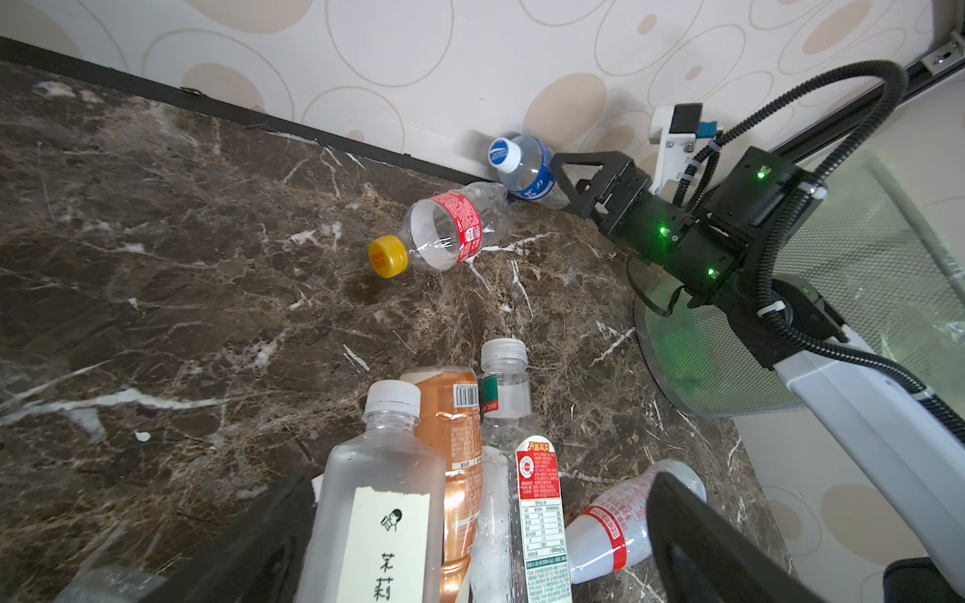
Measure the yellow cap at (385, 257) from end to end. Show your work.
Physical span: about 2.9 cm
Edge pixels: (372, 264), (405, 247)
Span in the image = sqrt((405 - 372)^2 + (264 - 247)^2) = 37 px
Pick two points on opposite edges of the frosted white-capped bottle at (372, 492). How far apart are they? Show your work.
Physical span: about 5.4 cm
Edge pixels: (322, 490), (443, 496)
Span in the image = sqrt((443 - 322)^2 + (496 - 490)^2) = 121 px
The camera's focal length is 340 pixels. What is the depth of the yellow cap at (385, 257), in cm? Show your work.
Depth = focal length * physical span / span in the image = 340 * 2.9 / 37 = 26.6 cm
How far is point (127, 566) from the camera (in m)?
0.160
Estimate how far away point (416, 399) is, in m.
0.193
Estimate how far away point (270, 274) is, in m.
0.244
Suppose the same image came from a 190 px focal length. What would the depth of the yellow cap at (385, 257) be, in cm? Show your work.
Depth = focal length * physical span / span in the image = 190 * 2.9 / 37 = 14.9 cm
